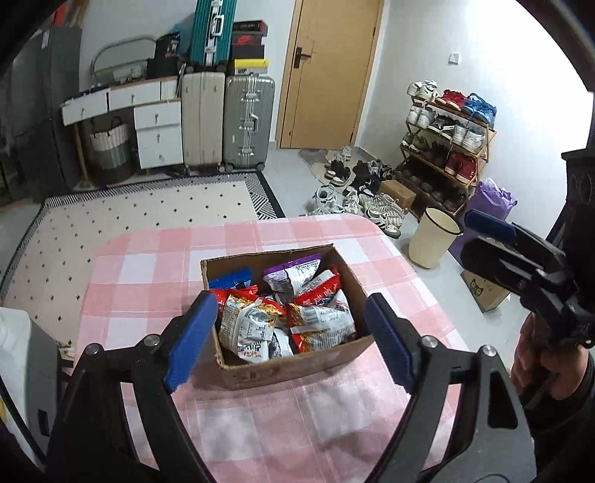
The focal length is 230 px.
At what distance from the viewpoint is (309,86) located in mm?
2663

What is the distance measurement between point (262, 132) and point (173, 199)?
3.279ft

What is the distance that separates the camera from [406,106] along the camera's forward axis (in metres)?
2.40

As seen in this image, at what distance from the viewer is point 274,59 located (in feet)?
7.45

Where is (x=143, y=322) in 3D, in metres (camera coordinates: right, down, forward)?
(-0.303, 0.177, 0.371)

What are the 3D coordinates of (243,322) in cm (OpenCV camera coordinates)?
(-7.0, 12.3, 30.4)

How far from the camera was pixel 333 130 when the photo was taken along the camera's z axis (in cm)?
323.5

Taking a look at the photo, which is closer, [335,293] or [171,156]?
[335,293]

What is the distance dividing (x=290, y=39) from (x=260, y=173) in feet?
6.23

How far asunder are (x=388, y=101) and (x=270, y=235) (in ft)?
10.34

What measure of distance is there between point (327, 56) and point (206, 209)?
8.583 feet

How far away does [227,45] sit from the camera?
1403 millimetres

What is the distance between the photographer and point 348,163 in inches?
115.11

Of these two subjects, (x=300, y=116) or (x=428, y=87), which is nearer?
(x=428, y=87)

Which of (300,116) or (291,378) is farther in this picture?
(300,116)

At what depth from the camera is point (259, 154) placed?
82.98 inches

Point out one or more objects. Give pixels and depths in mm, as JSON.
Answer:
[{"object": "shoe rack", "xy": [443, 149], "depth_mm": 1814}, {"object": "pink checked tablecloth", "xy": [283, 427], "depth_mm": 277}, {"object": "open cardboard box", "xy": [298, 366], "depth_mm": 293}, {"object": "cream bin", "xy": [433, 242], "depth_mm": 1406}]

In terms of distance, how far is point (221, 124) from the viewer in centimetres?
184.4
